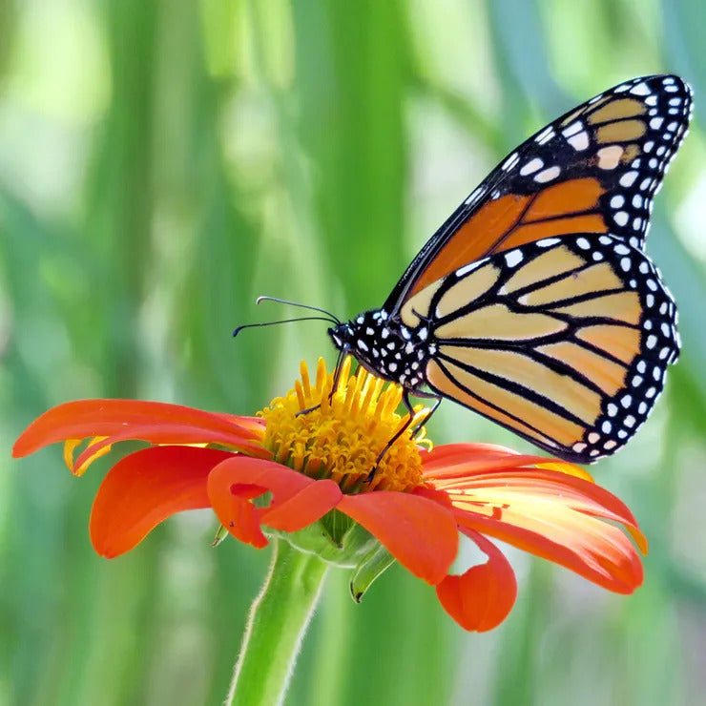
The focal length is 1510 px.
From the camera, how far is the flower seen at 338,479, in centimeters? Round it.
20 centimeters
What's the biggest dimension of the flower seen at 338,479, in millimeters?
78 millimeters
